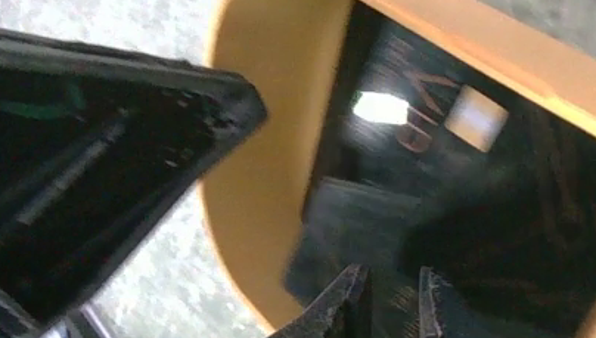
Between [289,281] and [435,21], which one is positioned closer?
[435,21]

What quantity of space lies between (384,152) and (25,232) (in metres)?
0.085

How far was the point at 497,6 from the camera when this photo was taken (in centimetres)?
15.8

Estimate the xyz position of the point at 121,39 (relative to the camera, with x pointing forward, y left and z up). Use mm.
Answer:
(352, 87, 66)

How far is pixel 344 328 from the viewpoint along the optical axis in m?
0.105

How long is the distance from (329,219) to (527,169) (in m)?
0.060

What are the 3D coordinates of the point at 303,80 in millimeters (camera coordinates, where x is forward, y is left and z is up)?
(197, -2, 26)

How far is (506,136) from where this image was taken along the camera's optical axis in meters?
0.145

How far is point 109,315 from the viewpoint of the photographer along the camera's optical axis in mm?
446

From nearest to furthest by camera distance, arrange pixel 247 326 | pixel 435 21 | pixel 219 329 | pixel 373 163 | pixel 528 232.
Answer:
pixel 435 21 → pixel 528 232 → pixel 373 163 → pixel 247 326 → pixel 219 329

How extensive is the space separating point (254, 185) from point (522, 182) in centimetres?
9.3

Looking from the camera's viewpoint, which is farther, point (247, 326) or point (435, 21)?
point (247, 326)

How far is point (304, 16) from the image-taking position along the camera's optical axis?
18.5cm

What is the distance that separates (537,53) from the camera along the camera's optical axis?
122mm

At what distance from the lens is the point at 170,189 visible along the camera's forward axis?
0.171m

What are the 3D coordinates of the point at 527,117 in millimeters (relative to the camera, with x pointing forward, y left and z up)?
(140, -52, 12)

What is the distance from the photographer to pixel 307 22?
18.6 centimetres

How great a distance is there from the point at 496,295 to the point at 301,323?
0.066 metres

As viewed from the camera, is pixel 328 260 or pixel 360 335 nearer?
pixel 360 335

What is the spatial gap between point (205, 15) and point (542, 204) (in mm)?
180

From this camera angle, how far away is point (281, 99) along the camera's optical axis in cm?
20.0

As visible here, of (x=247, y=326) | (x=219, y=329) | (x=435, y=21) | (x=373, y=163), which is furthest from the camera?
(x=219, y=329)

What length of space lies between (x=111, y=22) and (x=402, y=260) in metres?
0.249
